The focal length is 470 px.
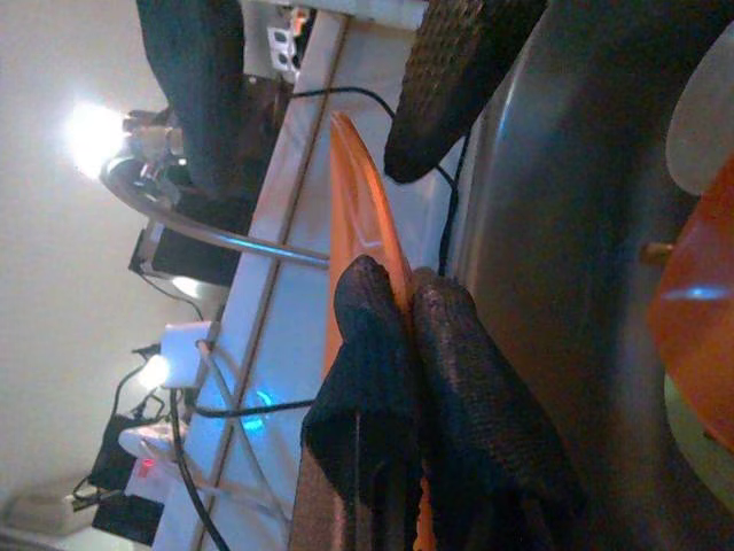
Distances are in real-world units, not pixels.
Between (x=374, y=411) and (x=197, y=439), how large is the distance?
463 millimetres

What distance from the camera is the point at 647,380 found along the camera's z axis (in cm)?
39.1

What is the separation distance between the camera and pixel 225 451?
18.73 inches

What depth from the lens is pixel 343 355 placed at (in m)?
0.071

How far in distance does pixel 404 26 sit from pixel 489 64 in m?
0.527

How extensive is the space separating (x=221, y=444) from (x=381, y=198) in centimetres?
42.8

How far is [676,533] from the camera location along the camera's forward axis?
1.068 ft

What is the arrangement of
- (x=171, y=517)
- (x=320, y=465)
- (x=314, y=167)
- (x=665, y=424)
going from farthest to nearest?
(x=314, y=167) → (x=171, y=517) → (x=665, y=424) → (x=320, y=465)

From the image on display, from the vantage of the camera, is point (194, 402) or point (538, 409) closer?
point (538, 409)

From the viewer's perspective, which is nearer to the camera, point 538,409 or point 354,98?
point 538,409

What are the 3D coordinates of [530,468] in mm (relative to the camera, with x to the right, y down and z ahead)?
(20, 24, 58)

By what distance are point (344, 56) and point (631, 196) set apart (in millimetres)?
380

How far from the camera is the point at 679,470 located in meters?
0.343

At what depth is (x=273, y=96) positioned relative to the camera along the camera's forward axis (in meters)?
0.542

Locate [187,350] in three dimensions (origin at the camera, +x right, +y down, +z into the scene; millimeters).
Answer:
(-187, 71, 472)

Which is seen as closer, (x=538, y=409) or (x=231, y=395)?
(x=538, y=409)

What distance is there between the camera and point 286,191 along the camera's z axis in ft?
1.760

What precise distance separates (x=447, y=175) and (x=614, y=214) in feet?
0.650

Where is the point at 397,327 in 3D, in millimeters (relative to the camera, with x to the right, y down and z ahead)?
(4, 8, 76)

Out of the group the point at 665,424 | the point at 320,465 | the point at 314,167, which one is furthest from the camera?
the point at 314,167

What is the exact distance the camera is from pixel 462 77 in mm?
88

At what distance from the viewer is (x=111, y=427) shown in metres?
0.517
